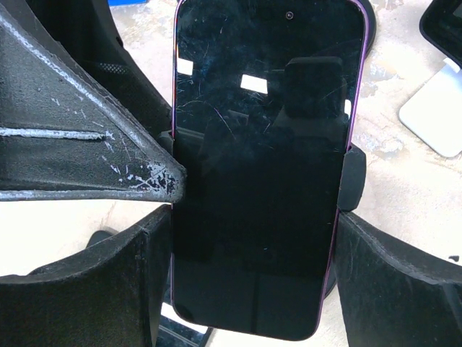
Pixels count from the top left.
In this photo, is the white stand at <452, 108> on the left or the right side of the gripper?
right
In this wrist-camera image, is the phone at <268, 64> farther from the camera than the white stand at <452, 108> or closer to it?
closer
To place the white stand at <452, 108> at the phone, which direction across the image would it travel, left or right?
left
